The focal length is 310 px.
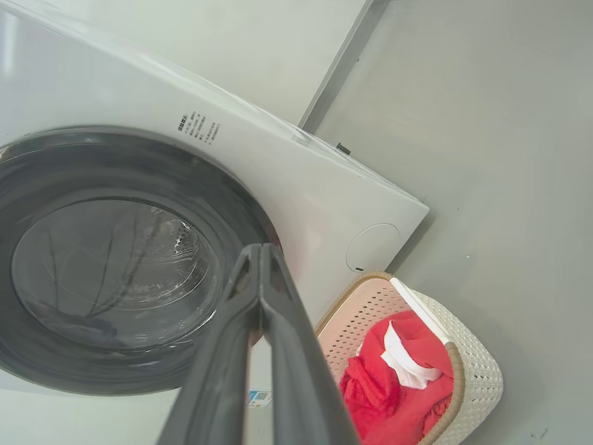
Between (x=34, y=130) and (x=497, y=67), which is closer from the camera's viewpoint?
(x=34, y=130)

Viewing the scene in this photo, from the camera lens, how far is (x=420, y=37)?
76.4cm

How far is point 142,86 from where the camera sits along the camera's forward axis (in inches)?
13.71

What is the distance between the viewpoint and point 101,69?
1.082ft

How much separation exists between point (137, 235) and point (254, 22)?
708 millimetres

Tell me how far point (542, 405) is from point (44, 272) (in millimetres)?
650

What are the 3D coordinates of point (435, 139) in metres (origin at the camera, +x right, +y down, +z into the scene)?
(0.261, -0.156, 0.611)

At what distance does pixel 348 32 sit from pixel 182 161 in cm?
79.8

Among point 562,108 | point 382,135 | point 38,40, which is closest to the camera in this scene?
point 38,40

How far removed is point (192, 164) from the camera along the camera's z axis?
37.9 cm

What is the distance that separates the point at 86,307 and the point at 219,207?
0.301 m

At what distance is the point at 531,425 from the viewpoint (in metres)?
0.322

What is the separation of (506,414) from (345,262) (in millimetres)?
294

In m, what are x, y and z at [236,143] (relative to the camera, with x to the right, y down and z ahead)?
(-0.079, -0.103, 0.405)

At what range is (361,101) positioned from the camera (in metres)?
0.907

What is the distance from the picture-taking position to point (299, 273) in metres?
0.522

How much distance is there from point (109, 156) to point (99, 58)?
0.104 m

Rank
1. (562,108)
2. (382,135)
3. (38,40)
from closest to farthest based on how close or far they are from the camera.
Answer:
(38,40) → (562,108) → (382,135)

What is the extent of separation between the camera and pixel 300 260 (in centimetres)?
51.1

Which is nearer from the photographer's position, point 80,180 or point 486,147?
point 80,180

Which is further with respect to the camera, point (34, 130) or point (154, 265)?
point (154, 265)

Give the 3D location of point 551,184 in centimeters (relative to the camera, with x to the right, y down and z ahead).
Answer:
(32.1, -4.8, 40.6)

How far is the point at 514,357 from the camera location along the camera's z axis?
0.364 metres
